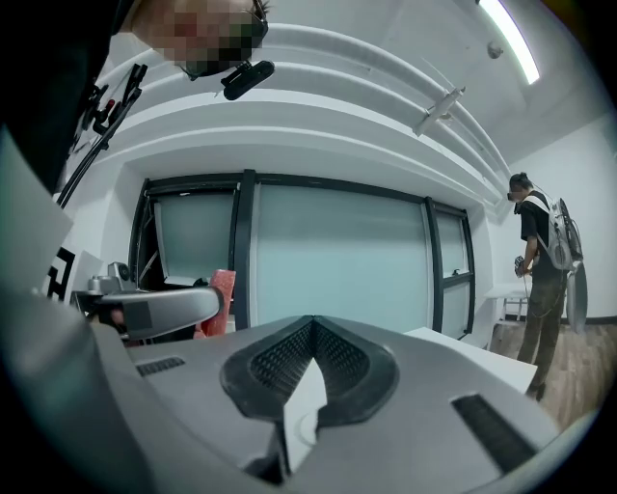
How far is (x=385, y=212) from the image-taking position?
1136 millimetres

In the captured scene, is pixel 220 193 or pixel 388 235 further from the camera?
pixel 388 235

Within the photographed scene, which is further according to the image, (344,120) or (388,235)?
(388,235)

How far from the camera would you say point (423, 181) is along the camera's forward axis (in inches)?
36.97

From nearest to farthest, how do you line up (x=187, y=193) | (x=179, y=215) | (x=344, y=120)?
(x=344, y=120), (x=187, y=193), (x=179, y=215)

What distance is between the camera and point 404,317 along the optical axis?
1.068 m

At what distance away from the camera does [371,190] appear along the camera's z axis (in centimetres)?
109.3

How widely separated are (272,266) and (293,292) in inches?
8.67

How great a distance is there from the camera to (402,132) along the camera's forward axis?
74.9cm

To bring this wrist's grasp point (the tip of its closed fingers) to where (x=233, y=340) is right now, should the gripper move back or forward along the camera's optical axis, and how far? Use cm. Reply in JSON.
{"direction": "back", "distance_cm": 4.2}

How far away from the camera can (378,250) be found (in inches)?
42.59

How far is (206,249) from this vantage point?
3.221ft

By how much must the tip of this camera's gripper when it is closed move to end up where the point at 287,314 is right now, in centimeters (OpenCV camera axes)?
(-14.2, 39.1, 80.2)

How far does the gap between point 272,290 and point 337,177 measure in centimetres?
91.5

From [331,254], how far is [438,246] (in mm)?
1055

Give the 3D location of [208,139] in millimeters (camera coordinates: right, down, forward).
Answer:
(-579, -613, 620)

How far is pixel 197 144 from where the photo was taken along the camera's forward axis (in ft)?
1.975

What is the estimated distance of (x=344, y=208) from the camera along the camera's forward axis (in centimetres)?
106.7

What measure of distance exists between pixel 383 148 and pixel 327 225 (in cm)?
69.3

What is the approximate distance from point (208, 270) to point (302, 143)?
3.664ft

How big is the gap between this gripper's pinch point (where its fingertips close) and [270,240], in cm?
87.7

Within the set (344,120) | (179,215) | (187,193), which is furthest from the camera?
(179,215)

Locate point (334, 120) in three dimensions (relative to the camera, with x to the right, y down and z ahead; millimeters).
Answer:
(145, -774, 721)

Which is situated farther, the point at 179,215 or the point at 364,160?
the point at 179,215

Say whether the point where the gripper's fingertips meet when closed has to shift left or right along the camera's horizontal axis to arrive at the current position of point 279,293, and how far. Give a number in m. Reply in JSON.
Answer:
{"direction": "left", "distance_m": 0.196}

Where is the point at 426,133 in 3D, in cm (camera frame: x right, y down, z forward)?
(77.7, -75.7, 67.1)

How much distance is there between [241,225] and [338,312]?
868 millimetres
